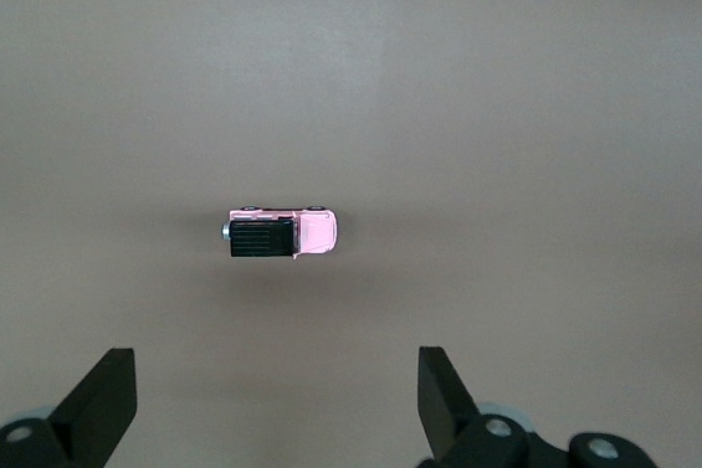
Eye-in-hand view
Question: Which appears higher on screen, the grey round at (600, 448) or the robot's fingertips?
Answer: the robot's fingertips

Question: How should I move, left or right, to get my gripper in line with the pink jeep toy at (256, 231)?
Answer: left

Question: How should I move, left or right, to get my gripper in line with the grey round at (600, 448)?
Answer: right

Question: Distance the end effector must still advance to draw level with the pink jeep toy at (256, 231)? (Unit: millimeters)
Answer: 372

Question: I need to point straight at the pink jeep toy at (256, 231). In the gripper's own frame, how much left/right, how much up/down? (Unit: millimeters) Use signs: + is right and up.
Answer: [-48, -33]

